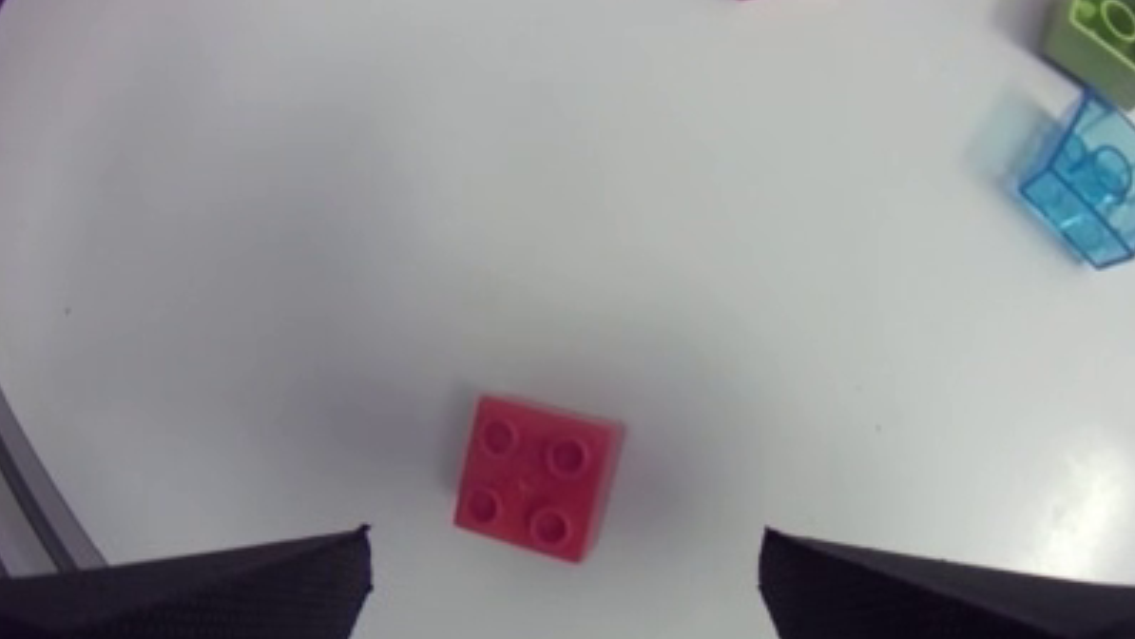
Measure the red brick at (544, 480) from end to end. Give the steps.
True span ≈ 3.3 cm
Edge pixels: (464, 462), (608, 496)
Apparent span = √((608 − 464)² + (496 − 462)²) = 148 px
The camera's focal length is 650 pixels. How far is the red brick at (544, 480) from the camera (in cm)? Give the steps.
Depth = focal length × true span ÷ apparent span = 650 × 3.3 ÷ 148 = 14.5 cm
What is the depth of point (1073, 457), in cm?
12.8
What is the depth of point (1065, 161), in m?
0.11
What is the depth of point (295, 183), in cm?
18.0
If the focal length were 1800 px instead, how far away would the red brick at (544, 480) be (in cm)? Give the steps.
Depth = focal length × true span ÷ apparent span = 1800 × 3.3 ÷ 148 = 40.1 cm
